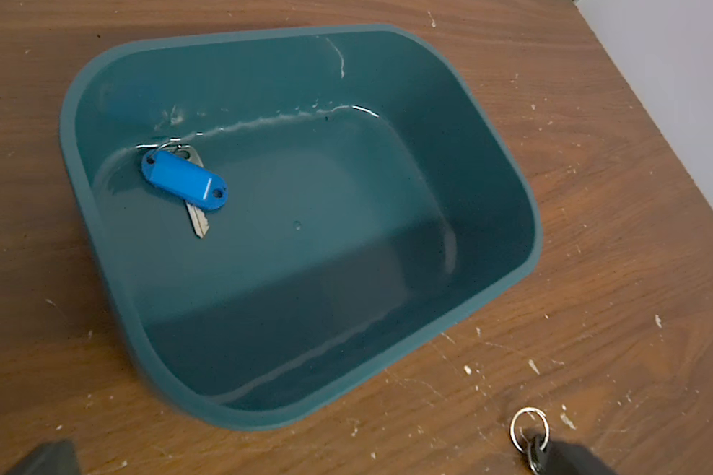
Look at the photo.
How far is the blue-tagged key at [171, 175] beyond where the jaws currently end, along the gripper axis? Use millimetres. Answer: 171
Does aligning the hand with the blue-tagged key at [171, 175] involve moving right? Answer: No
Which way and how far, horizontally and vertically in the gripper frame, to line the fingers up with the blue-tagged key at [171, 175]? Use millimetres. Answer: 69 to the left and 31 down
